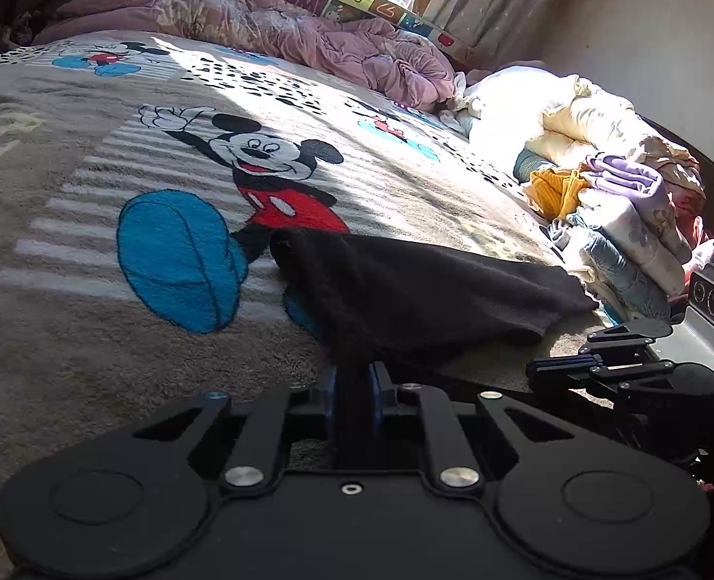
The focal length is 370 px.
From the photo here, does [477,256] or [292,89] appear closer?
[477,256]

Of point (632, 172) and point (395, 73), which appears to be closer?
point (632, 172)

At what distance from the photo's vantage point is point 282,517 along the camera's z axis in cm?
5.0

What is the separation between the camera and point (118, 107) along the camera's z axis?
30.6 centimetres

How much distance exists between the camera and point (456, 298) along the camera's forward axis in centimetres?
25.2

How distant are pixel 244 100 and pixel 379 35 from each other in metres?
1.180

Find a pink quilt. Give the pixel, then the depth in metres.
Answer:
[277, 25], 1.030 metres

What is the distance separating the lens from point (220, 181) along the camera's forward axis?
10.58 inches

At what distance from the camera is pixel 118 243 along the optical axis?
0.170 m

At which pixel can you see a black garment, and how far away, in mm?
[414, 289], 234 mm

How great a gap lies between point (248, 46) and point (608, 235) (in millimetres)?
1171

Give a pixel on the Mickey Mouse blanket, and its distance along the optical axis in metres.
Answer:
(106, 342), 0.127 metres

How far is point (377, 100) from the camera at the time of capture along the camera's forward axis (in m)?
1.020

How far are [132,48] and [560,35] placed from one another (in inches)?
80.80

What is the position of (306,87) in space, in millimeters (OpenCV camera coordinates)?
(-120, -481, 766)

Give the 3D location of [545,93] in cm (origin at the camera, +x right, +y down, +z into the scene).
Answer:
(58.5, -60.5, 90.0)

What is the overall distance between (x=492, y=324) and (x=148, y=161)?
296 mm

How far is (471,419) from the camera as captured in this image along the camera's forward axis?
0.090 metres

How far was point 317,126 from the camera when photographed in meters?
0.490

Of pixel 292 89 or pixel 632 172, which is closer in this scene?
pixel 632 172
